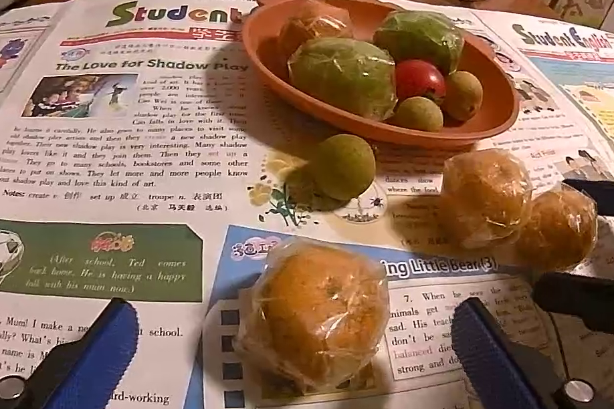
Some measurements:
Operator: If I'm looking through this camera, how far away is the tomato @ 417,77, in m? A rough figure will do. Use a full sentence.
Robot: The z-distance from the camera to the tomato @ 417,77 is 0.20 m.
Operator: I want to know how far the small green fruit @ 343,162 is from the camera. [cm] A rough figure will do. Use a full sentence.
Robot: The small green fruit @ 343,162 is at a depth of 16 cm.
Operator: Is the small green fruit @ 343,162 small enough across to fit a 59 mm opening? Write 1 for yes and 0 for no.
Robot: 1
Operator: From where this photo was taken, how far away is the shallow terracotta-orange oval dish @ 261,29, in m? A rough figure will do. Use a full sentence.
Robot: Relative to the camera, the shallow terracotta-orange oval dish @ 261,29 sits at a depth of 0.22 m.
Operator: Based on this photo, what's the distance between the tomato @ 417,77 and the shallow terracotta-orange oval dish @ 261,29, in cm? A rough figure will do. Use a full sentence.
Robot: distance from the tomato @ 417,77 to the shallow terracotta-orange oval dish @ 261,29 is roughly 9 cm
